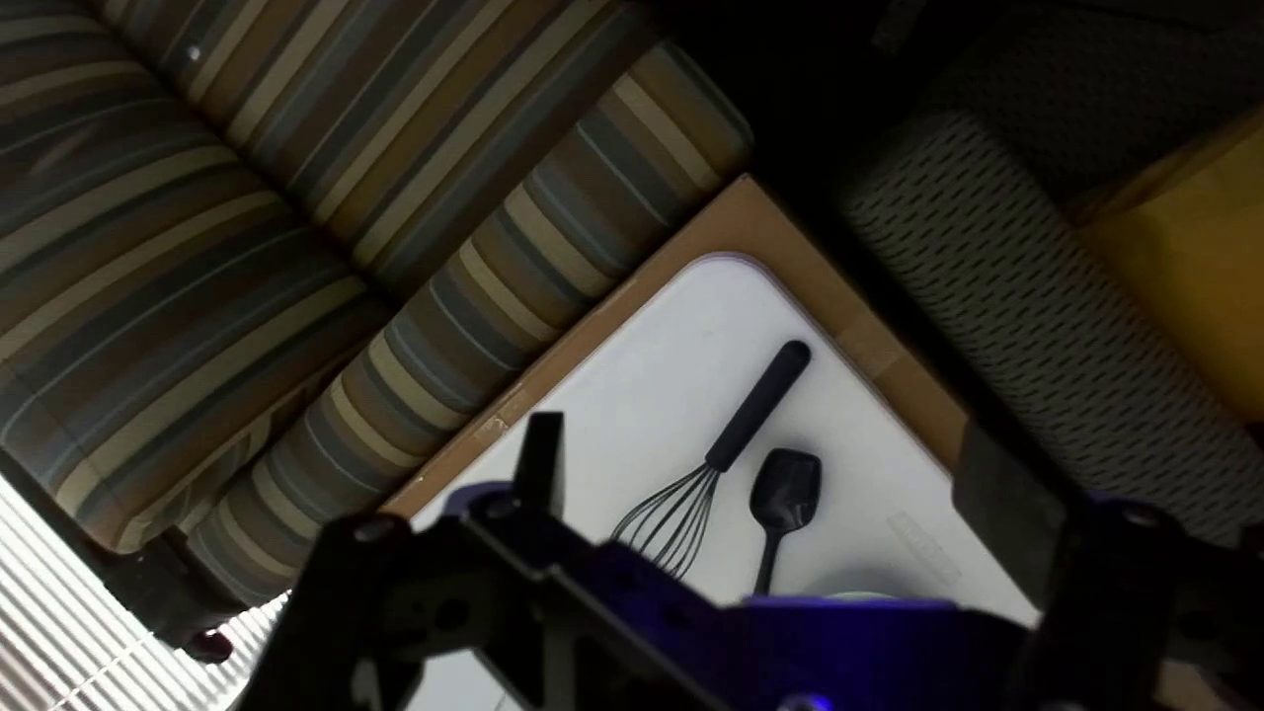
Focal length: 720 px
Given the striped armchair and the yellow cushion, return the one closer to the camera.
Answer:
yellow cushion
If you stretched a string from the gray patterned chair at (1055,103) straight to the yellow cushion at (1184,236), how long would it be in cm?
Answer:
15.3
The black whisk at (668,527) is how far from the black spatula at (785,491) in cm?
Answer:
12.2
